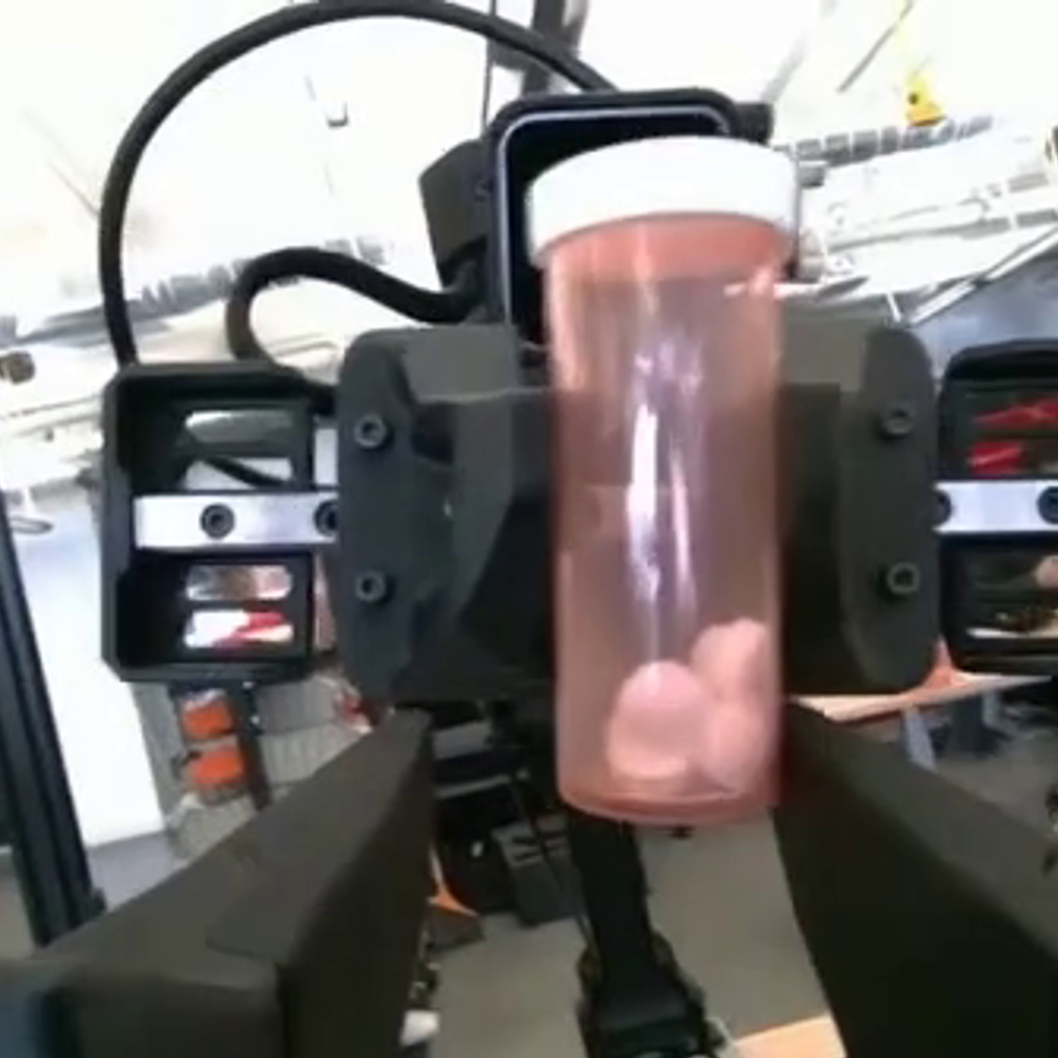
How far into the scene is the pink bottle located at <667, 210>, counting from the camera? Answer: Approximately 10.0 centimetres
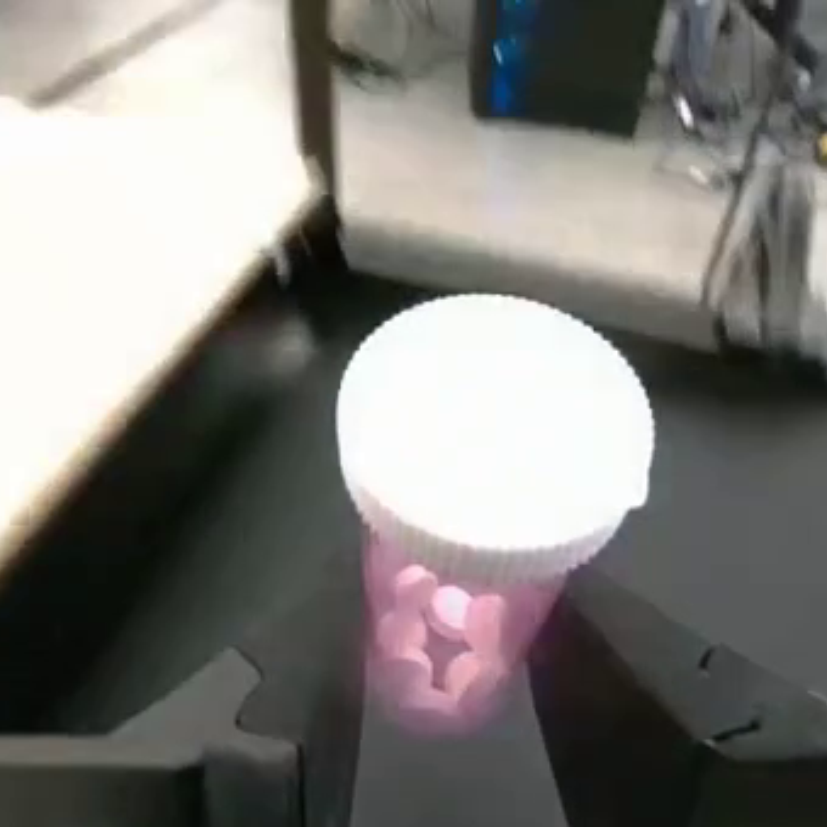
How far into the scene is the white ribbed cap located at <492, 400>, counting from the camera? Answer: Approximately 6.6 centimetres
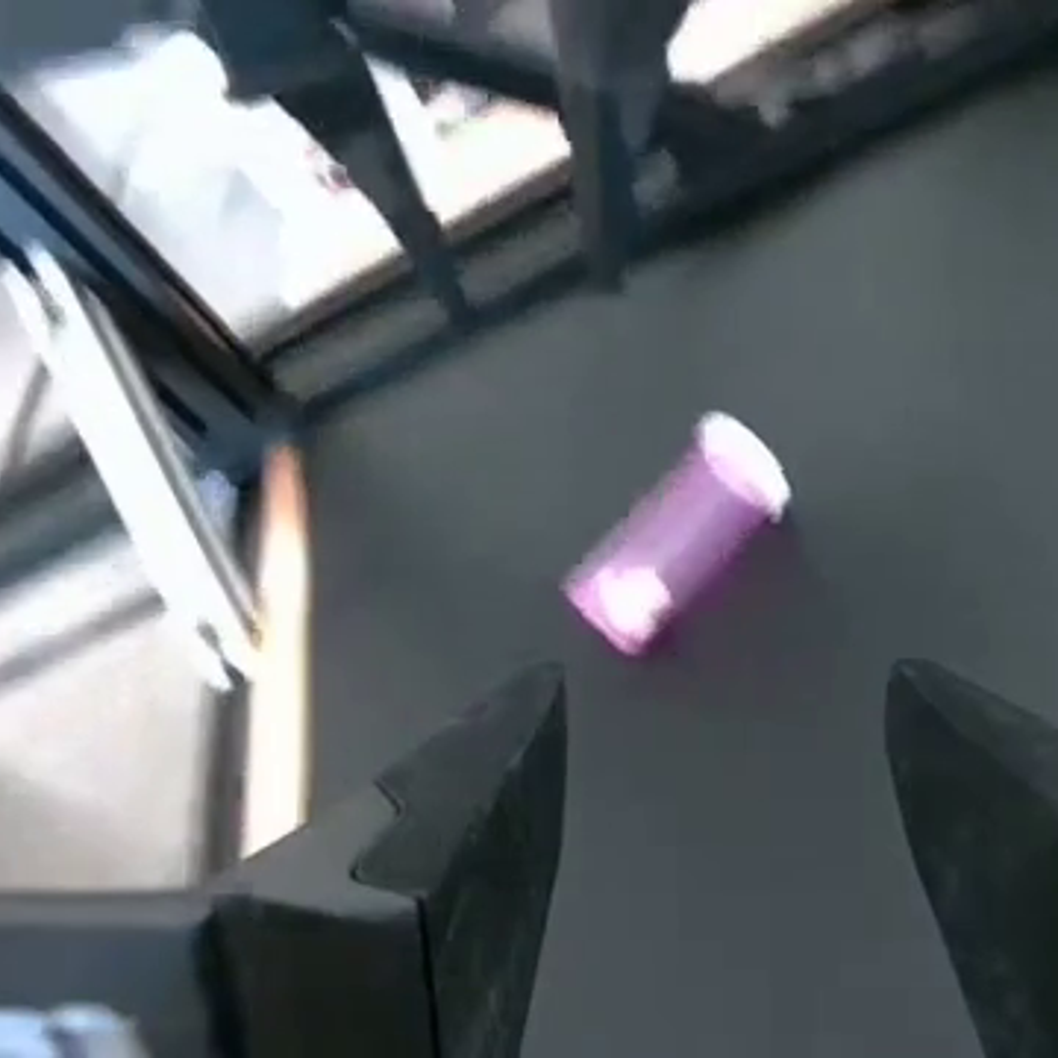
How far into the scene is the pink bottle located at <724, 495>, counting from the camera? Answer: Approximately 25.1 centimetres
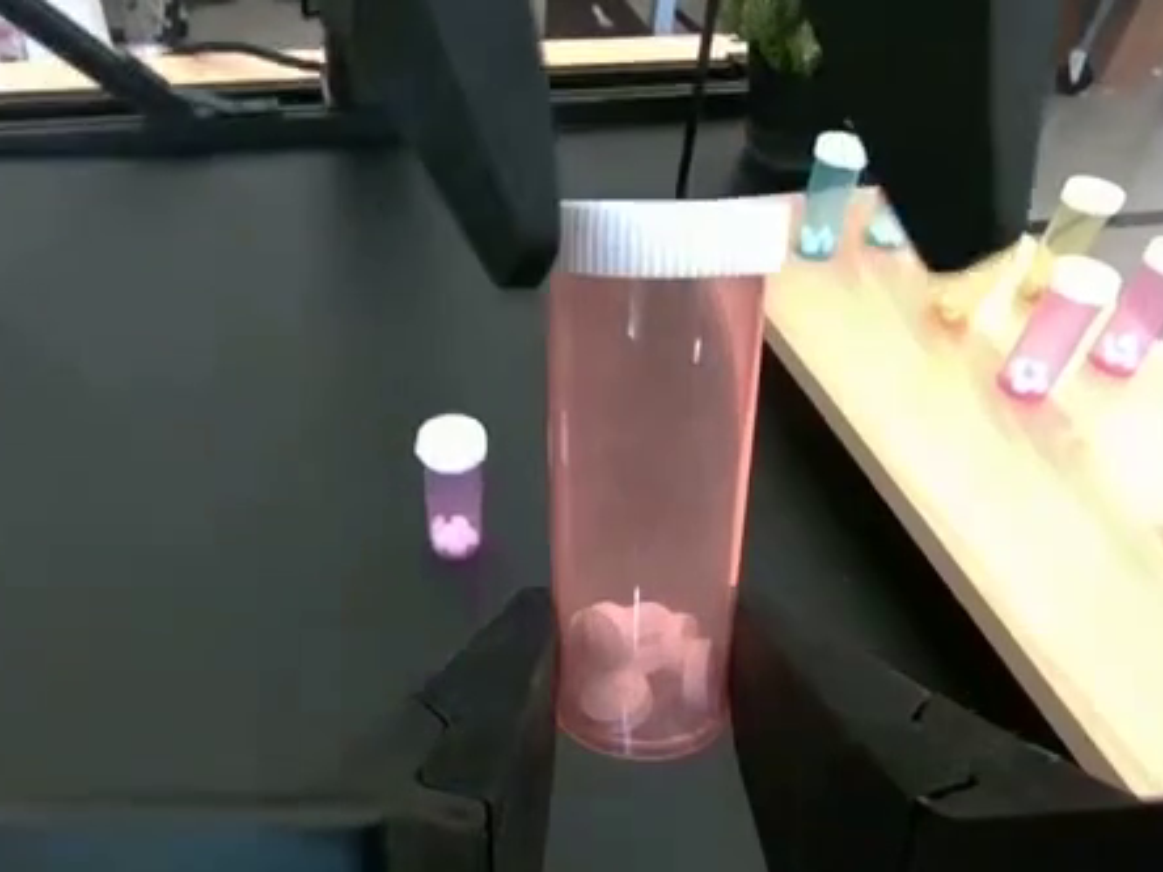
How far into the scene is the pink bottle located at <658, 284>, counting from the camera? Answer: Approximately 8.3 centimetres
